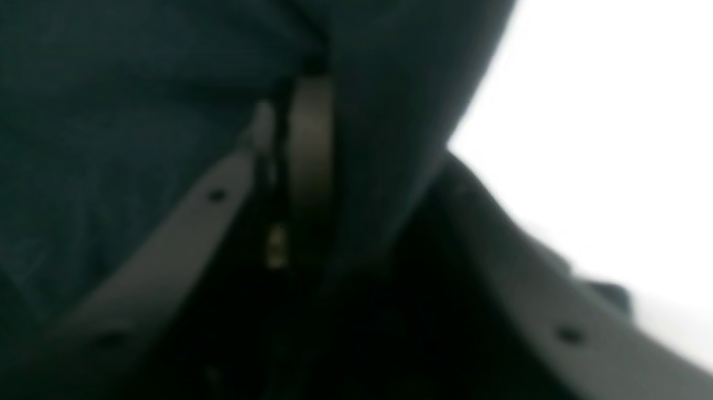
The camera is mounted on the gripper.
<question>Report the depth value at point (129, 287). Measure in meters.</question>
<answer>It's about 0.064 meters away.</answer>
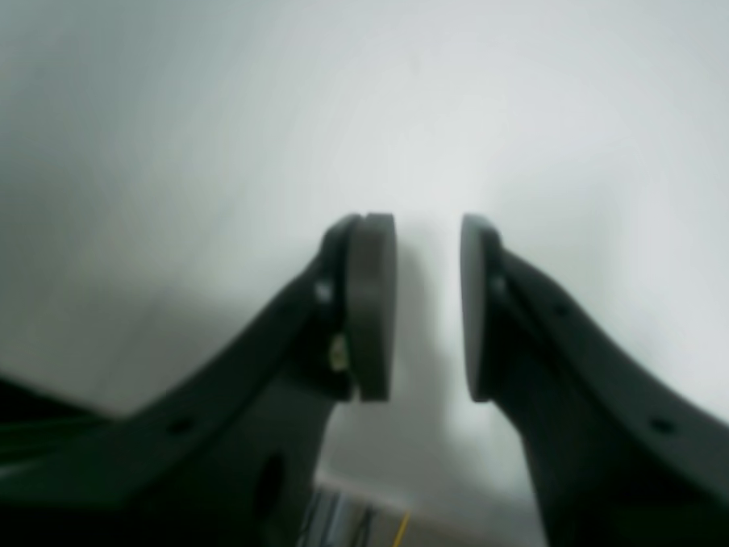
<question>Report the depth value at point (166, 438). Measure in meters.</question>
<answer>It's about 0.057 meters away.</answer>
